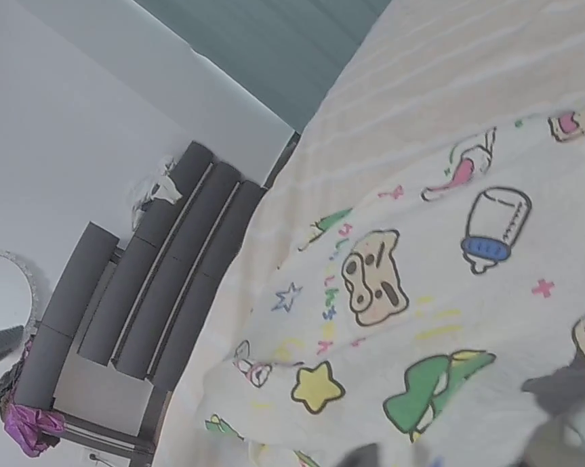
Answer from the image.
The camera depth at the surface at (400, 357) is 5.1 in.
Along the camera's viewing axis, the surface at (396, 352) is 5.2 in out.
distance from the surface at (408, 342) to the surface at (400, 357) is roughly 0.3 in
